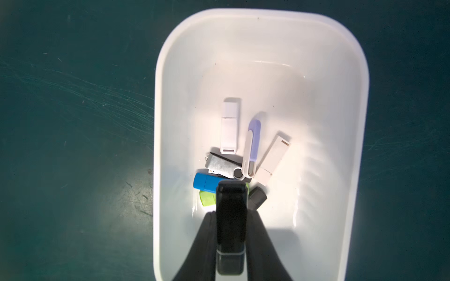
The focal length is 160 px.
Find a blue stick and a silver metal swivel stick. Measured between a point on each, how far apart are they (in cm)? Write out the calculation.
Blue stick: pixel (204, 183), depth ≈ 18.4 cm
Silver metal swivel stick: pixel (224, 166), depth ≈ 18.8 cm
Difference in the image plane ≈ 2.9 cm
Depth difference = 18.8 - 18.4 = 0.4 cm
Straight-line distance = √(difference in the image plane² + depth difference²) = √(2.9² + 0.4²) = 2.9 cm
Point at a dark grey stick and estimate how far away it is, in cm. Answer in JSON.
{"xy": [258, 195], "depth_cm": 19.1}
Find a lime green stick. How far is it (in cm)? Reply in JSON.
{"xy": [208, 198], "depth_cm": 19.0}
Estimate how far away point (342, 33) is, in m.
0.12
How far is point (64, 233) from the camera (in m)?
0.21
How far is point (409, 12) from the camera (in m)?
0.18
